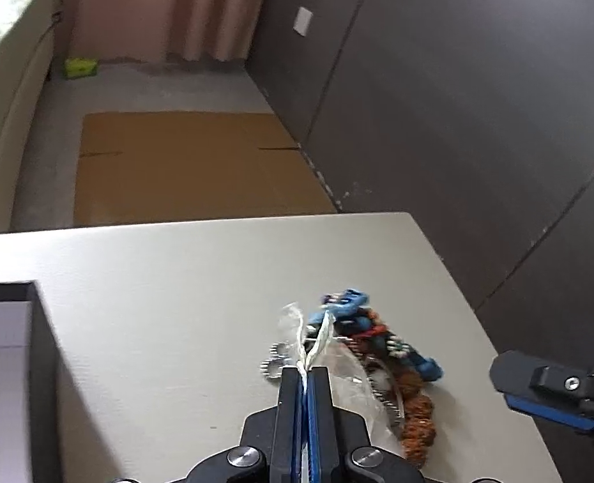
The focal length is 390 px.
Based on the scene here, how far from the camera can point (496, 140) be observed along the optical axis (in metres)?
0.61

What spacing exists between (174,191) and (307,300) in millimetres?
781

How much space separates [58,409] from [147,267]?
0.358 feet

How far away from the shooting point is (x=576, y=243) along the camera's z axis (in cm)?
49.2

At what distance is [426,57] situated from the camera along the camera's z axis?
0.74m

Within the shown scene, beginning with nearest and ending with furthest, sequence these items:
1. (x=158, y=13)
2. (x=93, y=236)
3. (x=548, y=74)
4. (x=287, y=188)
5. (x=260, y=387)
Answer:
(x=260, y=387)
(x=93, y=236)
(x=548, y=74)
(x=287, y=188)
(x=158, y=13)

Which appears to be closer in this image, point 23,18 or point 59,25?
point 23,18

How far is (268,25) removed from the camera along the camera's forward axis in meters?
1.38

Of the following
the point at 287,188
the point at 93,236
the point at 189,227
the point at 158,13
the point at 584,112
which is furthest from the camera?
the point at 158,13

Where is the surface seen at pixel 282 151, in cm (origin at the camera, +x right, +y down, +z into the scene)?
(-4.5, -28.5, 121.7)

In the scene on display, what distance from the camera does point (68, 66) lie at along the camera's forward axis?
1218 mm

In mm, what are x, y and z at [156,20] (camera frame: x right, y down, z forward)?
(-517, -831, 1229)

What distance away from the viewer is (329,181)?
110.7cm

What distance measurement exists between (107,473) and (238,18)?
158.1 cm

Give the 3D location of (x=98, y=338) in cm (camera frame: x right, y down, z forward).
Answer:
(-11.4, 5.3, 20.0)

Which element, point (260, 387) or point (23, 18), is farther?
point (23, 18)

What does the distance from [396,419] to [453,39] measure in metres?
0.73

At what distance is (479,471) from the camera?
200 millimetres

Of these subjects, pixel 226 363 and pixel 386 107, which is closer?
pixel 226 363

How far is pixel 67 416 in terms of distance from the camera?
16.3 centimetres

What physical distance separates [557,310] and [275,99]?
1.17 meters

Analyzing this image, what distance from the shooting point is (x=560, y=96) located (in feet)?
1.60

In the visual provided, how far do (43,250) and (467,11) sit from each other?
78.1 centimetres
